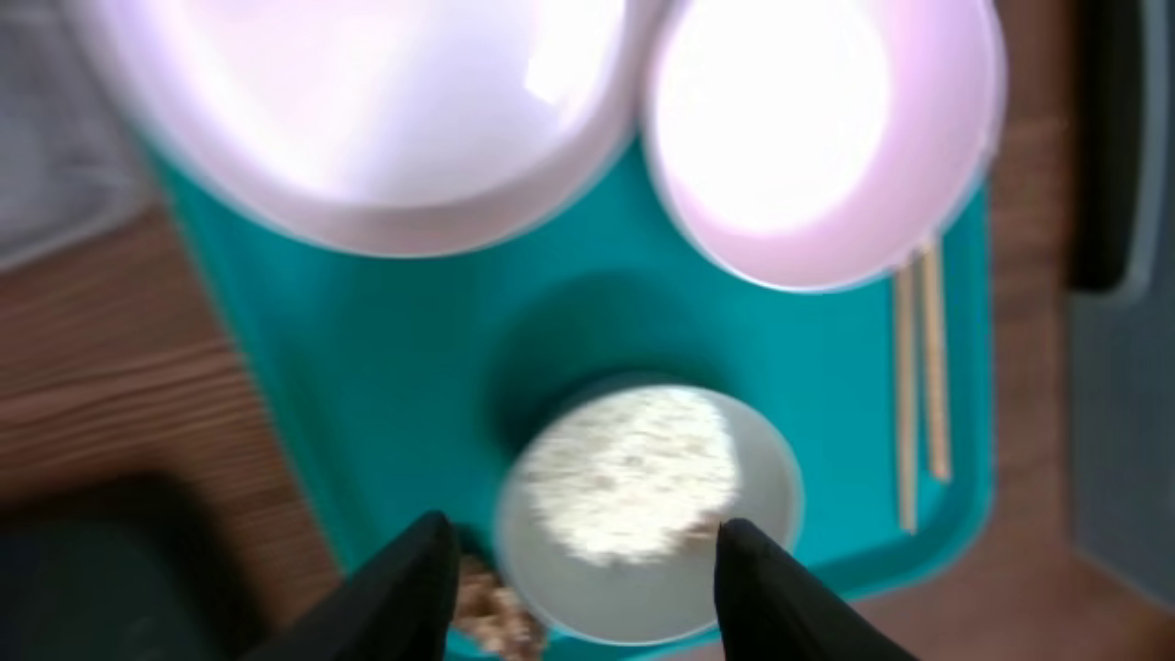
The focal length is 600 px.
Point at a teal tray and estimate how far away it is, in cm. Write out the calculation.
Pixel: (417, 357)
Opposite edges: (238, 345), (990, 386)
Apparent size = √((990 - 238)² + (386 - 345)²) = 753 px
True size ≈ 32.4 cm
Depth = focal length × true size / apparent size = 600 × 32.4 / 753 = 25.8 cm
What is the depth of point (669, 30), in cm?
20.6
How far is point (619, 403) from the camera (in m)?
0.254
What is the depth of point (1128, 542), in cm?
28.9
